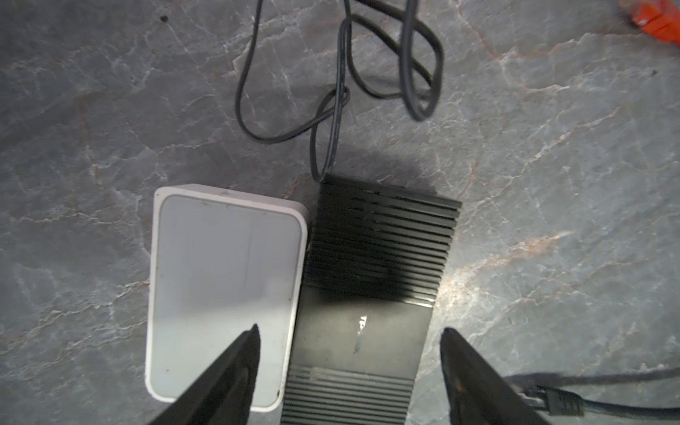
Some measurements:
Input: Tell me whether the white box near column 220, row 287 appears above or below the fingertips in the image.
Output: In the image, the white box near column 220, row 287 is above the fingertips.
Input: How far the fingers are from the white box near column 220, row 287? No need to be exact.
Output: The fingertips are 6 cm from the white box.
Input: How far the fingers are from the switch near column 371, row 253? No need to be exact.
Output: The fingertips are 4 cm from the switch.
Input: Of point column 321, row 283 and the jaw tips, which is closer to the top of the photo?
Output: Point column 321, row 283 is closer to the top edge than the jaw tips.
